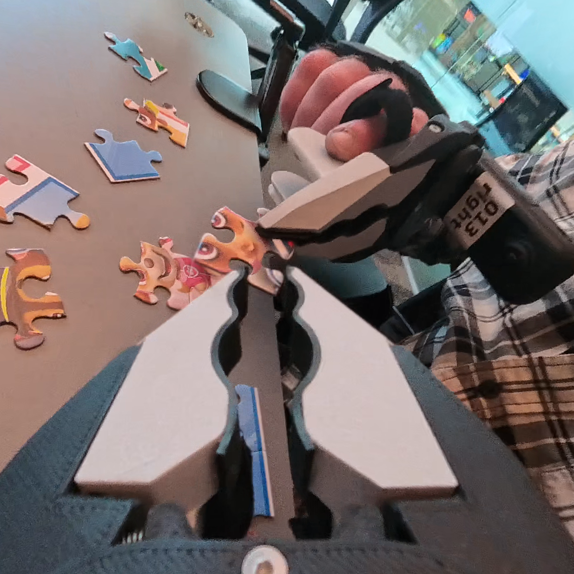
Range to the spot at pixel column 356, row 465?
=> Roughly 65 mm
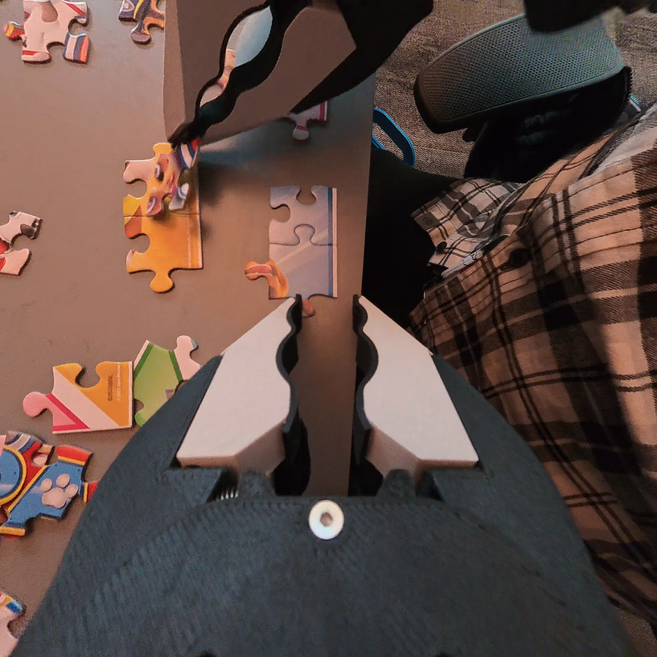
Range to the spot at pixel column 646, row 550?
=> Roughly 138 mm
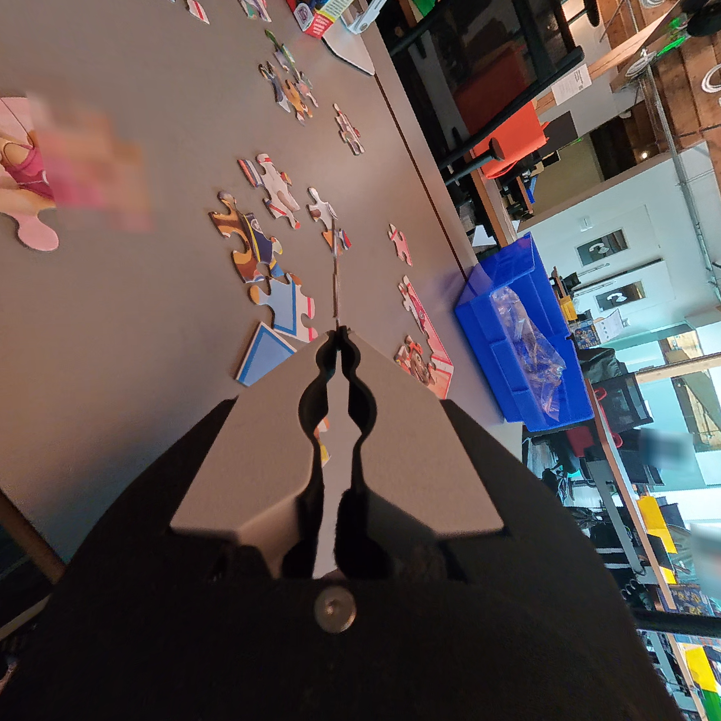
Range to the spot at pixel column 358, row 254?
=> Roughly 295 mm
